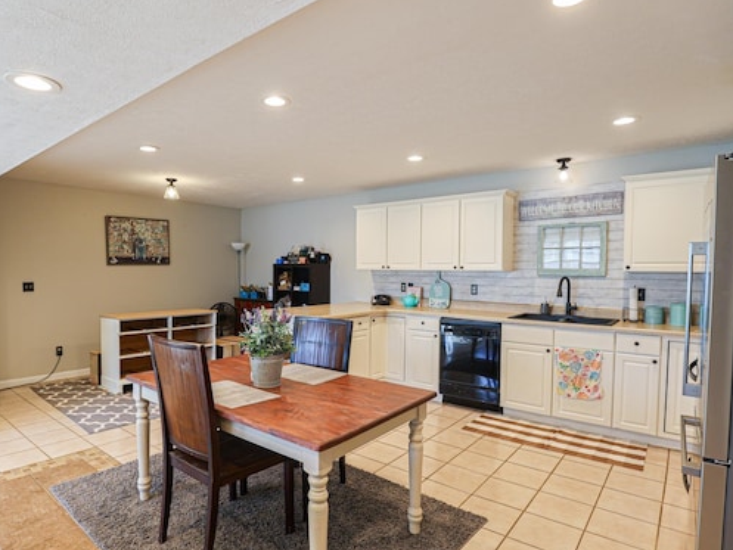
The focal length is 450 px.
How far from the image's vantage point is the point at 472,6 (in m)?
1.75

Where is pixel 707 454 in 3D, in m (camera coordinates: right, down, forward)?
(1.02, 0.55, 1.44)

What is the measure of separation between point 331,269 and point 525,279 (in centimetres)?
252

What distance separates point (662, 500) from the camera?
2.81 metres

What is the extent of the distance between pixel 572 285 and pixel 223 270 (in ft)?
16.1

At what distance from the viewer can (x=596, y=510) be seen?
2.66 meters

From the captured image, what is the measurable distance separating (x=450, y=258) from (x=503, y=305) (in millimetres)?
740

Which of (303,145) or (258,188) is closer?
(303,145)

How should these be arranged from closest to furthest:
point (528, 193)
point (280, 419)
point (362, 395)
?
point (280, 419)
point (362, 395)
point (528, 193)

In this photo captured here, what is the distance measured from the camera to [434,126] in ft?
10.4

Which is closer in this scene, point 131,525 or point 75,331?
point 131,525

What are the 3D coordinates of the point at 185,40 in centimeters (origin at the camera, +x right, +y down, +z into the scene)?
(-61, -78, 147)

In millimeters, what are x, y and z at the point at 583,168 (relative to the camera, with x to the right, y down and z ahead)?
(1988, -978, 4381)

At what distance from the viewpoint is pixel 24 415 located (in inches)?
152

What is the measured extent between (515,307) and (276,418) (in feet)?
11.3

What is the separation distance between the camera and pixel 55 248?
5.00m

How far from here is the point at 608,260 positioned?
4.28 meters

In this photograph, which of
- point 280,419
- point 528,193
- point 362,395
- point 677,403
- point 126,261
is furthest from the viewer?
point 126,261

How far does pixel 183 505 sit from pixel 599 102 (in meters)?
3.38

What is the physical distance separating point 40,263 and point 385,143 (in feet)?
13.8

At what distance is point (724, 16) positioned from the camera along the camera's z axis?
1.89 meters

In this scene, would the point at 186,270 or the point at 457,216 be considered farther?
the point at 186,270

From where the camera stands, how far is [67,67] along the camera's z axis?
5.28 ft
